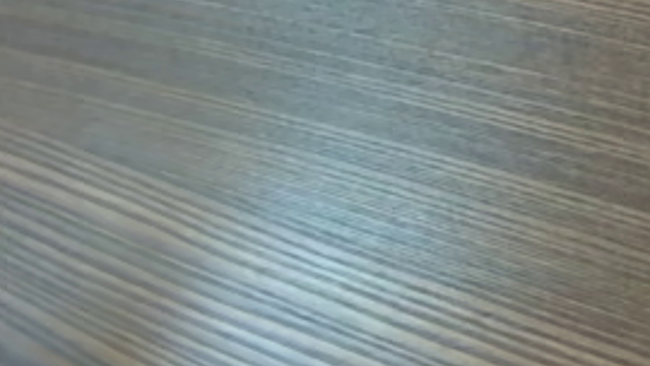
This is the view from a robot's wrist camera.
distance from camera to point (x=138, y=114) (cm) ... 31
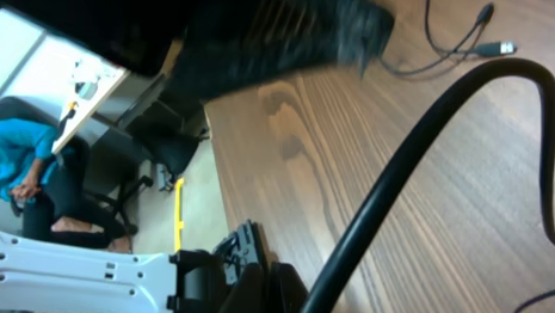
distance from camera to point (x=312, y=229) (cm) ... 54
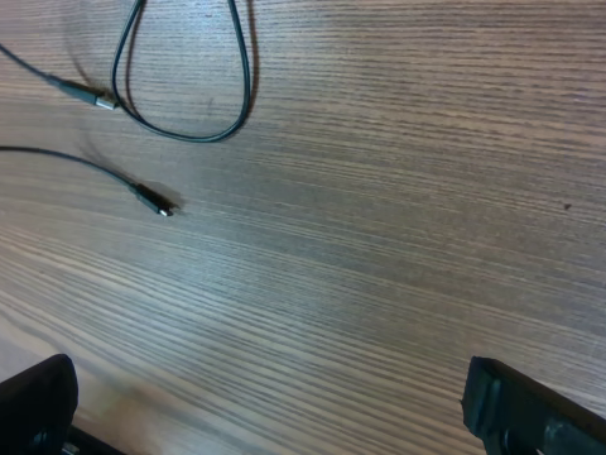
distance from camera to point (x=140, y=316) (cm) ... 34
